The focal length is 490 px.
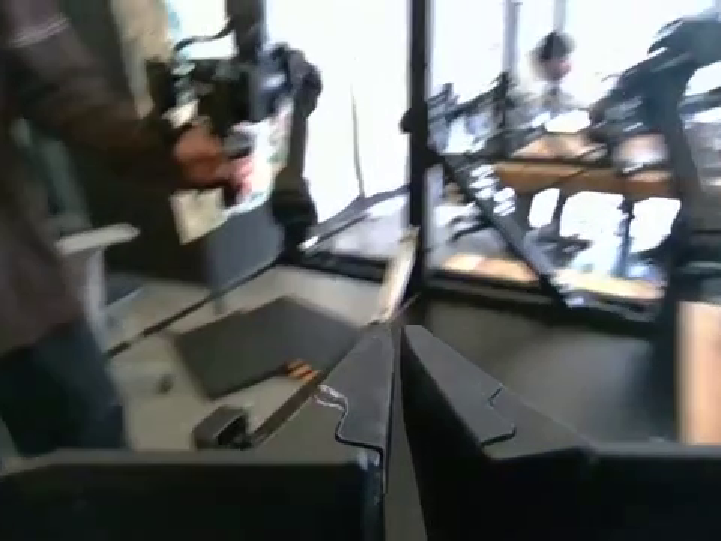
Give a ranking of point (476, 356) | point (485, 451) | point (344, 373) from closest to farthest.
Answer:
point (485, 451) → point (344, 373) → point (476, 356)

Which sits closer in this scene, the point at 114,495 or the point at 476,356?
the point at 114,495

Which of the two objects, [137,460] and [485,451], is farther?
[485,451]

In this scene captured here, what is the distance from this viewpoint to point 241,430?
17.56 inches

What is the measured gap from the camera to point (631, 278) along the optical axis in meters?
0.757

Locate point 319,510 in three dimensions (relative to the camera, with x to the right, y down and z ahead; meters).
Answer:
(-0.003, 0.017, 0.035)

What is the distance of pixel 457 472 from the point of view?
2.64 inches

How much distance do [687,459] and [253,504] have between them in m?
0.032

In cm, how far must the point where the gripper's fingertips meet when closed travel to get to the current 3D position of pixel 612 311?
67.0

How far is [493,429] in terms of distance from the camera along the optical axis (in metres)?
0.062

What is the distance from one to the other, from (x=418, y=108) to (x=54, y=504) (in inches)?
28.58

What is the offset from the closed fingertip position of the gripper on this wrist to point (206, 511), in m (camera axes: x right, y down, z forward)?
(-0.021, -0.002, -0.075)

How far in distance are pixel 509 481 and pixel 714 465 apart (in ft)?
0.066

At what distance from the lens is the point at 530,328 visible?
67.7cm

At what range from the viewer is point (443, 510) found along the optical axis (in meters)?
0.074

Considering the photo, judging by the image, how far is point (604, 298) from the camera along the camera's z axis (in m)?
0.715

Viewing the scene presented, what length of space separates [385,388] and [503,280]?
74.6cm

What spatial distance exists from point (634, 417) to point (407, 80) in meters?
0.520

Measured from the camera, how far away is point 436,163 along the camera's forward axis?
719mm

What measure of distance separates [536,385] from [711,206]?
0.289 meters

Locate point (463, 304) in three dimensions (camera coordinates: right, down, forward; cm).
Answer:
(15.9, 5.2, 75.7)

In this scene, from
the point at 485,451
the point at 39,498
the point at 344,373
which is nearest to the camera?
the point at 39,498

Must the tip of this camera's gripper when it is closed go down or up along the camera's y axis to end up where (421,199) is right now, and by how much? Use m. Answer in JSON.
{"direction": "up", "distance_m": 0.126}

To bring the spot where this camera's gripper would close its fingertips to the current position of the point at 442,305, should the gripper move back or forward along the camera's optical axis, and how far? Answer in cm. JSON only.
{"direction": "forward", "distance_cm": 64.5}

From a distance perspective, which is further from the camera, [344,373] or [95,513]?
[344,373]

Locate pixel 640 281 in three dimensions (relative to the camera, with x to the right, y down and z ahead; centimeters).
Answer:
(43.3, 1.7, 74.9)

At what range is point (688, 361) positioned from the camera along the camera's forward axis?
32.5cm
